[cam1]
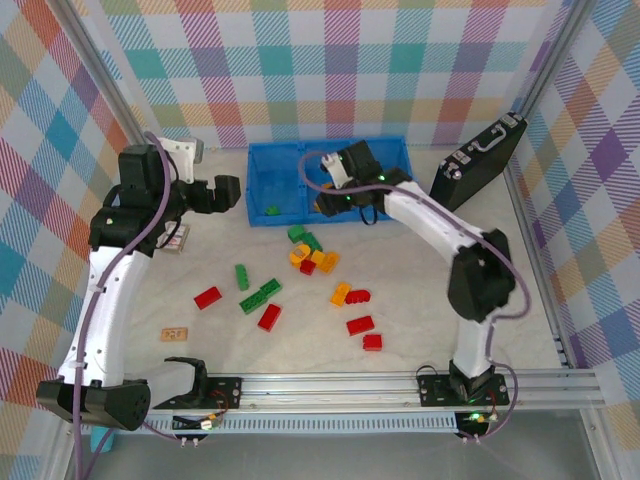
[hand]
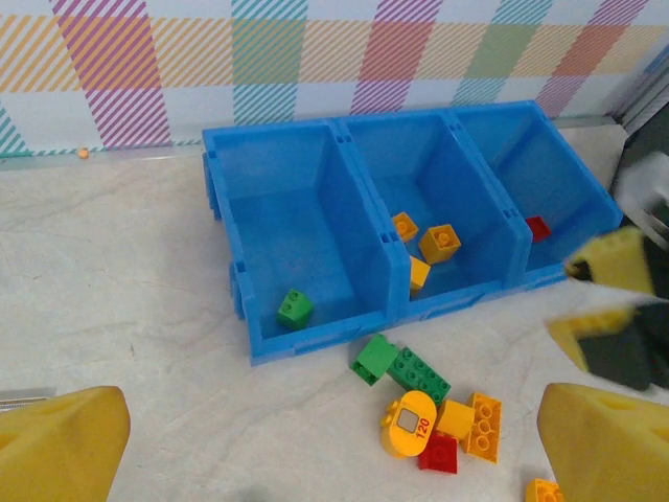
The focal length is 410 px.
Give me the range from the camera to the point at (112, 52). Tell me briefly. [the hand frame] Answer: The depth is 45.3 cm.
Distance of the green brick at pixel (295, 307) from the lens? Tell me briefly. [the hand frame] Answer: Looks like 43.8 cm.
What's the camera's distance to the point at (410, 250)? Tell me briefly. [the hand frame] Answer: About 53.9 cm from the camera.
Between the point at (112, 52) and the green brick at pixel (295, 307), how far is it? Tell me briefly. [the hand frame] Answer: 34.9 cm
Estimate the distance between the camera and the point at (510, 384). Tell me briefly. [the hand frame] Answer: Depth: 47.0 cm.
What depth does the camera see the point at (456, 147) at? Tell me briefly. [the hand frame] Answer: Close to 50.3 cm.
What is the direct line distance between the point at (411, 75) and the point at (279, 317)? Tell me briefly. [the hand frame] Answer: approx 40.6 cm
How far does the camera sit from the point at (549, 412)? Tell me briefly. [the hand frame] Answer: Roughly 9.0 cm from the viewpoint.
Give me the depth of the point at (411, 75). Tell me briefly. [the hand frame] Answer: 60.1 cm.
